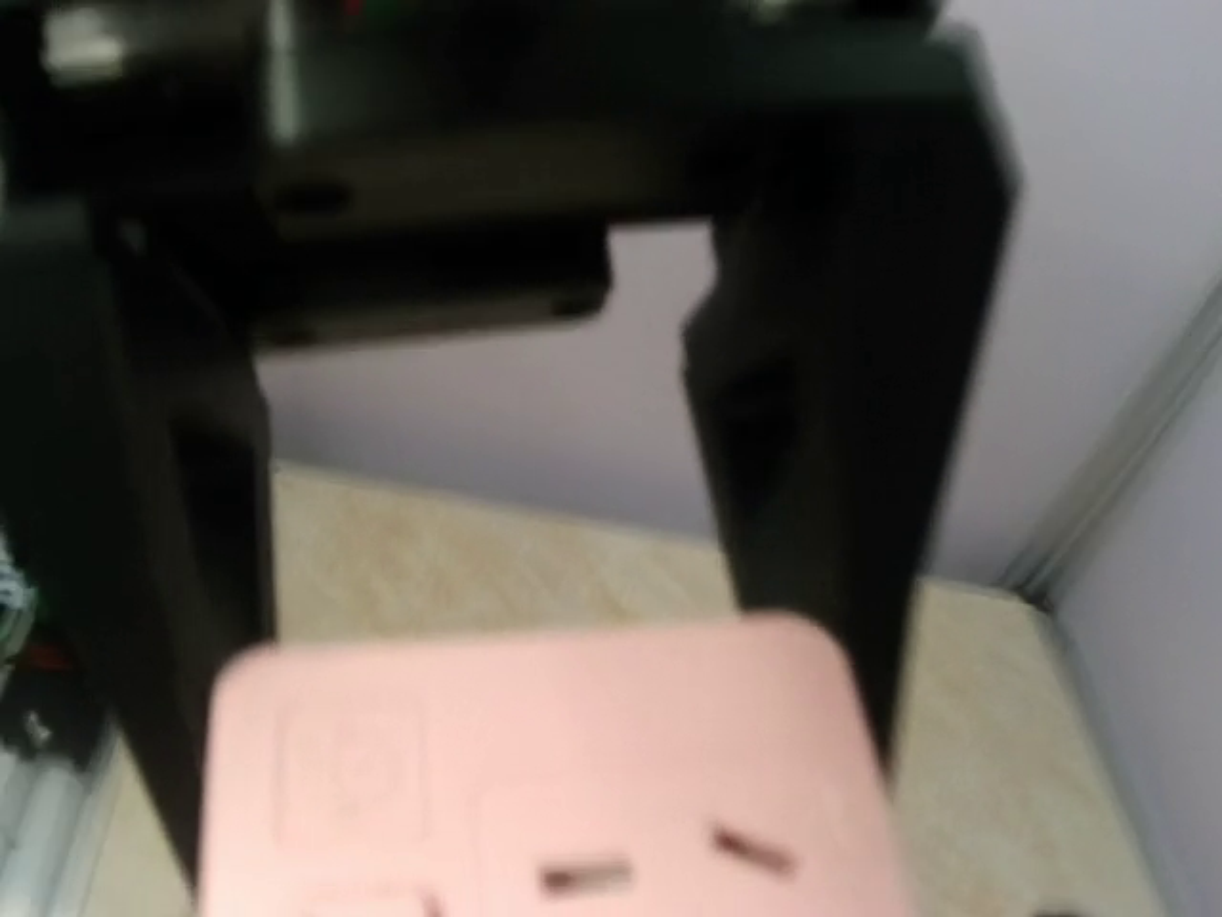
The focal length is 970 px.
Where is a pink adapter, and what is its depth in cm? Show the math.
Pixel: (652, 772)
Edges: (207, 766), (875, 766)
Size in pixels = 875 - 207 = 668 px
Actual size: about 5.9 cm
Distance = focal length * actual size / size in pixels = 970 * 5.9 / 668 = 8.6 cm
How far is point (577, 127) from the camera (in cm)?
8.0
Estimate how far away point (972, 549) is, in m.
0.88
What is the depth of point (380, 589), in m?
0.65
